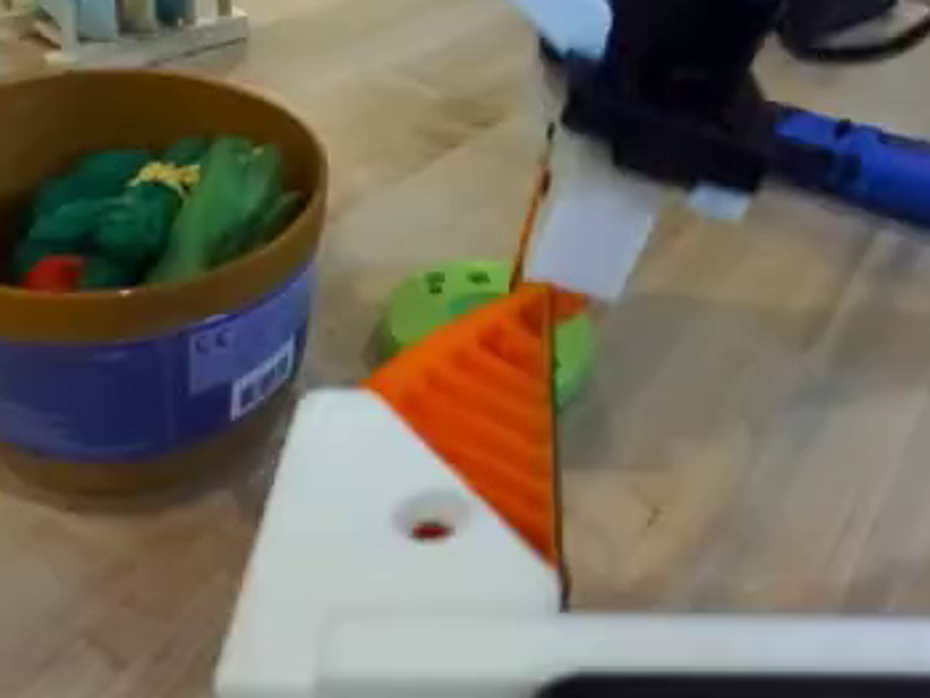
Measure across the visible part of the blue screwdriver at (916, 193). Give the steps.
Real size ≈ 4.6 cm
Edge pixels: (909, 223), (929, 146)
Size in the image = √((929 − 909)² + (223 − 146)²) = 80 px
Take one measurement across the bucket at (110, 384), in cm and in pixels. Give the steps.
Real size ≈ 15.6 cm
Edge pixels: (94, 73), (94, 494)
Size in the image = 494 − 73 = 421 px
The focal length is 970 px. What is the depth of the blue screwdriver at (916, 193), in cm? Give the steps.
Distance from the camera = focal length × real size ÷ size in the image = 970 × 4.6 ÷ 80 = 55.8 cm
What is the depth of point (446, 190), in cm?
52.2
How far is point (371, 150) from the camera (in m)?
0.542
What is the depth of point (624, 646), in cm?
9.1
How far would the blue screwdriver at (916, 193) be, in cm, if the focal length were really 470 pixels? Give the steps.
Distance from the camera = focal length × real size ÷ size in the image = 470 × 4.6 ÷ 80 = 27.0 cm
